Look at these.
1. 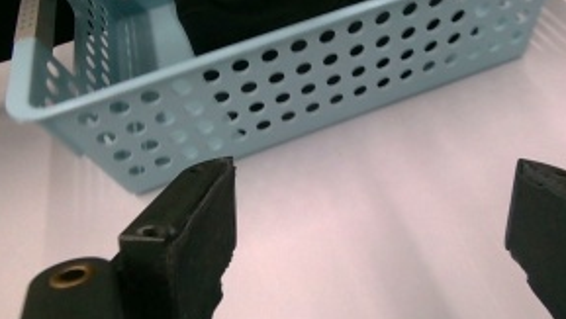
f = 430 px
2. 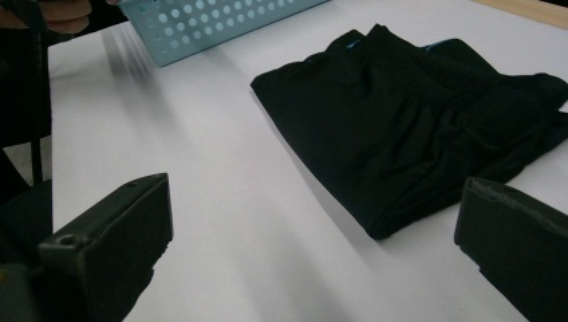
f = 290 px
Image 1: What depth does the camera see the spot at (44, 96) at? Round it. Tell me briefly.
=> Estimated at 0.22 meters.
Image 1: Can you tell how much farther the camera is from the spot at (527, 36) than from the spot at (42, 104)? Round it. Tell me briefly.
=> Approximately 0.04 meters.
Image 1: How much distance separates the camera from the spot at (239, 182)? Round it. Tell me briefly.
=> Somewhere near 0.26 meters.
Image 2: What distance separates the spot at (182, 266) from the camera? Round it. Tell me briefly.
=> Maybe 0.19 meters.
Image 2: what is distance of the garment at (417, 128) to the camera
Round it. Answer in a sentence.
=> I'd say 0.21 meters.
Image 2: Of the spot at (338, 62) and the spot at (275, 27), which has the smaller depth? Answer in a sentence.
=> It looks like the spot at (338, 62) is nearer.
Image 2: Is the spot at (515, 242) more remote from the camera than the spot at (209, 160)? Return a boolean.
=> False
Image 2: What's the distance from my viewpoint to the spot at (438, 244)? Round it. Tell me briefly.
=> Roughly 0.17 meters from the viewpoint.
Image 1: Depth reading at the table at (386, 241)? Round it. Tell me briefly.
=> Roughly 0.21 meters.
